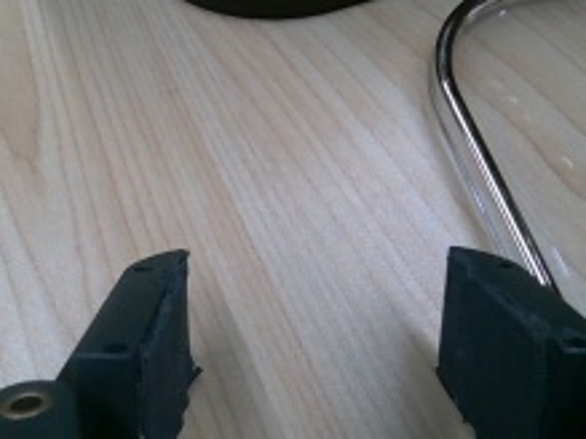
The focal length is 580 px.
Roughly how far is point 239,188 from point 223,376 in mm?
43

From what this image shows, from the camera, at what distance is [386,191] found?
0.131 metres

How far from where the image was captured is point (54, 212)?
0.126 meters

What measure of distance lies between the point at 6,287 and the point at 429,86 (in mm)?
109

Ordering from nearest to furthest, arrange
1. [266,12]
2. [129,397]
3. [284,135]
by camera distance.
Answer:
[129,397]
[284,135]
[266,12]

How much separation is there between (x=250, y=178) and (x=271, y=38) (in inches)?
1.89

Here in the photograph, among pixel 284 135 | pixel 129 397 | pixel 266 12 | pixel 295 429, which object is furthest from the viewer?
pixel 266 12

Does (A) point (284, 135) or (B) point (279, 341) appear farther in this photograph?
(A) point (284, 135)

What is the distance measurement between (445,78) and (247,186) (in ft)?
0.190

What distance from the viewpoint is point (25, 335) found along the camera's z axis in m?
0.109

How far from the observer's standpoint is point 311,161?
0.444 ft

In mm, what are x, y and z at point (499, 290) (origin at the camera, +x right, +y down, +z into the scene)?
(27, 9, 77)

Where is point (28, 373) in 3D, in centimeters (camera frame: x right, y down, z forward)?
(-4.9, 2.9, 10.5)

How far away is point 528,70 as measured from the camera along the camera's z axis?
0.154 metres

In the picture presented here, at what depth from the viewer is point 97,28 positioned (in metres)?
0.161

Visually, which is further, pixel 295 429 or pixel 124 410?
pixel 295 429

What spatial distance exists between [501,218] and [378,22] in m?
0.069

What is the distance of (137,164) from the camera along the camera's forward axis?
0.134 metres

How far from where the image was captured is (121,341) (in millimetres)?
65

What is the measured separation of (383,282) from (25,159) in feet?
0.285

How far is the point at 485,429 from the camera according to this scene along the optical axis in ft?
0.260

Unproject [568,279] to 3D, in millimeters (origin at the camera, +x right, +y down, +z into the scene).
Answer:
(55, 12, 119)

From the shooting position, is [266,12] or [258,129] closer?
[258,129]
